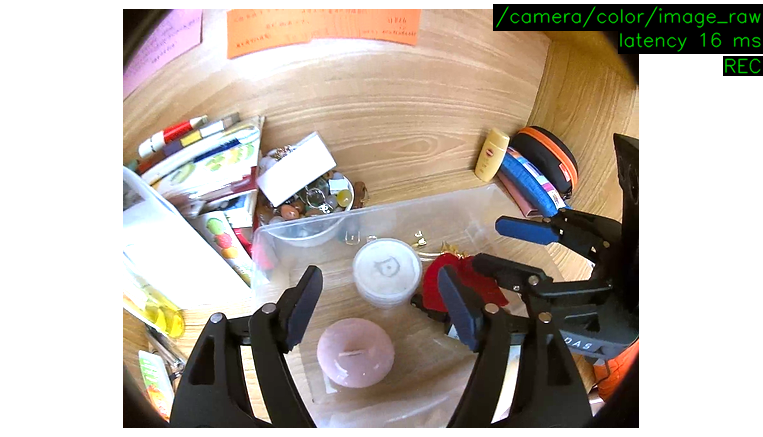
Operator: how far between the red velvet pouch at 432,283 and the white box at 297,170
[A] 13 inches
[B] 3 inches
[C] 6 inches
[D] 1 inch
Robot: [C] 6 inches
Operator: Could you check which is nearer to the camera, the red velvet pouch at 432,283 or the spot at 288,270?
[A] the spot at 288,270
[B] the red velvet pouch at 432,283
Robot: [B] the red velvet pouch at 432,283
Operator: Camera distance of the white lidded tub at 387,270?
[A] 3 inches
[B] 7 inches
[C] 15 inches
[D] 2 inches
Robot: [B] 7 inches
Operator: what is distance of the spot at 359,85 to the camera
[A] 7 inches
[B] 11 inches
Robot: [A] 7 inches
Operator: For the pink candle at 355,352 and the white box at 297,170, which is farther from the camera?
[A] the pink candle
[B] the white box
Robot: [B] the white box
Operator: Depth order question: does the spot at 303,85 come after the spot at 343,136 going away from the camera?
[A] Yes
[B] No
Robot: [B] No
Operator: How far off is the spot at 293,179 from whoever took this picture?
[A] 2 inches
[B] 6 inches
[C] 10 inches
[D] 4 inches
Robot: [B] 6 inches
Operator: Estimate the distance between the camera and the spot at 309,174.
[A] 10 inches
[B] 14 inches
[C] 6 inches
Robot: [C] 6 inches
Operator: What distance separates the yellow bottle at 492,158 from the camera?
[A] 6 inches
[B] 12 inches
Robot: [B] 12 inches
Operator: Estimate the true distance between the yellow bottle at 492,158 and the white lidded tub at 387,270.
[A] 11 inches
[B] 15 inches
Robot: [A] 11 inches
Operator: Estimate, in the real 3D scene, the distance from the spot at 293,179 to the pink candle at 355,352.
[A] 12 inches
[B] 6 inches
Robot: [B] 6 inches
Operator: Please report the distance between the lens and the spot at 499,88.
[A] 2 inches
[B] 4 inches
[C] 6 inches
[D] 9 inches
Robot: [D] 9 inches
